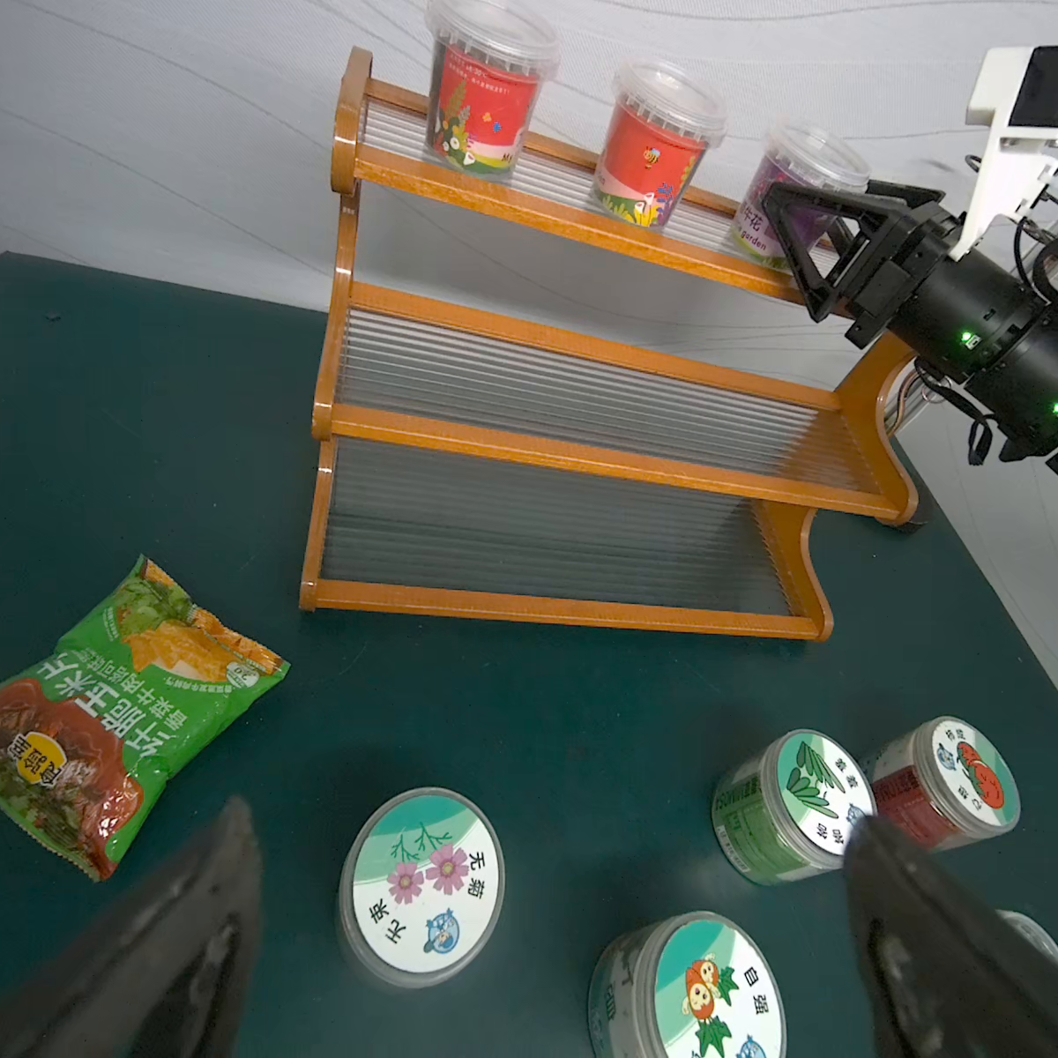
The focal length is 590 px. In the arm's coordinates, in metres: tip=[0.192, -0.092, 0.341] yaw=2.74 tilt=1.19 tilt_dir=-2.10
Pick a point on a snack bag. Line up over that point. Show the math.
Snack bag: pixel (73, 740)
Where the gripper would land: (388, 980)
Gap right in the image ~ -0.184 m
Gap up in the image ~ 0.098 m
Image right, in the arm's axes = (cos(yaw), sin(yaw)) = (cos(2.74), sin(2.74)) = (-0.920, 0.391)
Image up, in the arm's axes = (-sin(yaw), cos(yaw)) = (-0.391, -0.920)
Move = gap right * image right + gap up * image up = -0.184 * (-0.920, 0.391) + 0.098 * (-0.391, -0.920) = (0.131, -0.162) m
New position = tip + move = (0.192, -0.092) + (0.131, -0.162) = (0.323, -0.254) m
Distance to move = sqrt(0.131**2 + (-0.162)**2) = 0.208 m
Lined up before moving (within 0.02 m)? 0.208 >= 0.02, so no
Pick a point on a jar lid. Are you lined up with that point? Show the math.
Jar lid: pixel (661, 93)
Where the gripper would land: (388, 980)
Gap right in the image ~ 0.056 m
Gap up in the image ~ 0.346 m
Image right, in the arm's axes = (cos(yaw), sin(yaw)) = (cos(2.74), sin(2.74)) = (-0.920, 0.391)
Image up, in the arm's axes = (-sin(yaw), cos(yaw)) = (-0.391, -0.920)
Move = gap right * image right + gap up * image up = 0.056 * (-0.920, 0.391) + 0.346 * (-0.391, -0.920) = (-0.187, -0.296) m
New position = tip + move = (0.192, -0.092) + (-0.187, -0.296) = (0.005, -0.388) m
Distance to move = sqrt((-0.187)**2 + (-0.296)**2) = 0.350 m
Lined up (within 0.02 m)? 0.350 >= 0.02, so no
